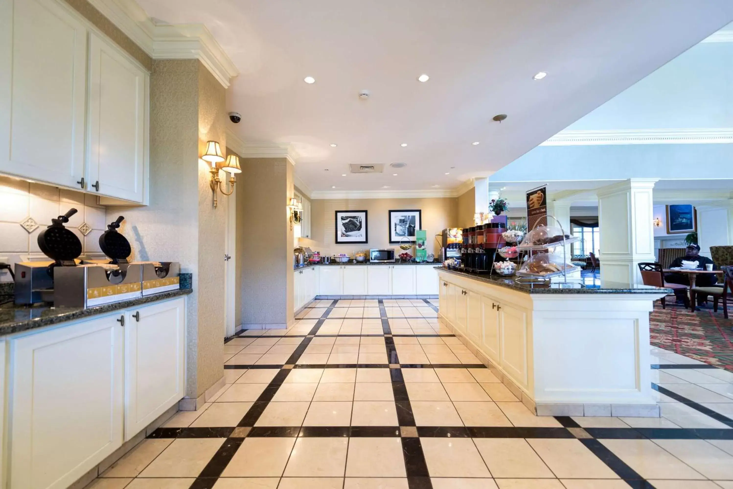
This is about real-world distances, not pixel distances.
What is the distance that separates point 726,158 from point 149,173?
35.5ft

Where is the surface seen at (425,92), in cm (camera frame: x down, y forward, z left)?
(-159, 294, -62)

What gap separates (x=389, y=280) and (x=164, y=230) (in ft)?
18.5

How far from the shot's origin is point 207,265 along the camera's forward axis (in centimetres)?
228

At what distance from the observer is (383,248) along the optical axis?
8086 mm

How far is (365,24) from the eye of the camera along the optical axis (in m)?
2.06

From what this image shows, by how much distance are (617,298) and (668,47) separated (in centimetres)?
213

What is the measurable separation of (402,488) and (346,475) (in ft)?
1.01

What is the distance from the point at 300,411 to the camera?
214 centimetres

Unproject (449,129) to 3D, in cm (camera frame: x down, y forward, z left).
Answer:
(-157, 382, -112)

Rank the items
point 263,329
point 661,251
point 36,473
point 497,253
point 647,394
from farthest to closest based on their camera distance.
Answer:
point 661,251 → point 263,329 → point 497,253 → point 647,394 → point 36,473

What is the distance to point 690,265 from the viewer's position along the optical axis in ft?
19.7

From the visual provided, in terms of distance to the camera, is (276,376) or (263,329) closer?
(276,376)

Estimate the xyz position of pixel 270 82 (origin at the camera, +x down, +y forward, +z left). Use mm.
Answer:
(-1577, 2750, 932)

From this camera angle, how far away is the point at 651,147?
6.54m

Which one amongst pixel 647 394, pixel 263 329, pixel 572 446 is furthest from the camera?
pixel 263 329

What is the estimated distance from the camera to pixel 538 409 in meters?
2.06

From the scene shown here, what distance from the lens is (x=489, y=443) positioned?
176cm

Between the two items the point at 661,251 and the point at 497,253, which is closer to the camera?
the point at 497,253

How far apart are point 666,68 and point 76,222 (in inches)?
442

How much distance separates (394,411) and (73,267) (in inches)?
84.5

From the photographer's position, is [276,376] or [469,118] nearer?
[276,376]

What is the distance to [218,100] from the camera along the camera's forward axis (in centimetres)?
250
